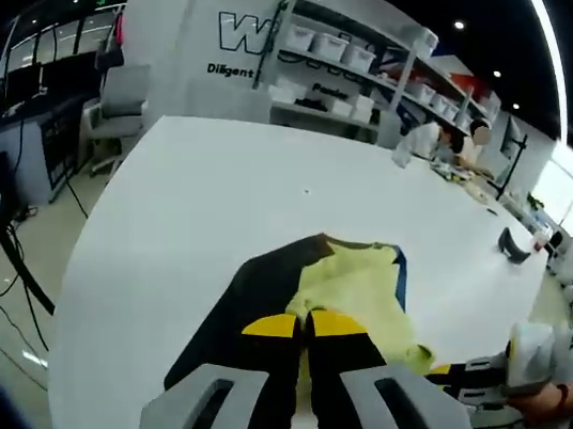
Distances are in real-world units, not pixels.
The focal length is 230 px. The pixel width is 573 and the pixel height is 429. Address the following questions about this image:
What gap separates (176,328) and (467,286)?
1.876 ft

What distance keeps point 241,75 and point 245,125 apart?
173.6 cm

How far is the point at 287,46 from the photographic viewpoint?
5.209 feet

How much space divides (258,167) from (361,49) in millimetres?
2136

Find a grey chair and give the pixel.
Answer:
[125,94]

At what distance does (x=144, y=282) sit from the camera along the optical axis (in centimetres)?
25.4

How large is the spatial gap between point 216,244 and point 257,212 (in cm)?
11.7

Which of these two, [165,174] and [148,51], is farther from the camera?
[148,51]

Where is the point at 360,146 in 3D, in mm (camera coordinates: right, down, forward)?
(380, -353, 1095)

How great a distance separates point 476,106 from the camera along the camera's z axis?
2.563 metres

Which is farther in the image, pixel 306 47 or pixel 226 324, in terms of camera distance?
pixel 306 47

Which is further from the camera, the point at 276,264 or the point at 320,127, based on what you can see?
the point at 320,127

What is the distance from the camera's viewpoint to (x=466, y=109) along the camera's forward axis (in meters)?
2.763

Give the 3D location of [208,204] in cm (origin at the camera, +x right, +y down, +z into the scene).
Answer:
(-15.1, -1.9, 42.3)

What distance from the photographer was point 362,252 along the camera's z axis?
14.65 inches

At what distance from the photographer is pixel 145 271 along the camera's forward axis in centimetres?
26.7

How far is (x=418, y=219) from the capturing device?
58.9cm

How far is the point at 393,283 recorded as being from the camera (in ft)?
1.054
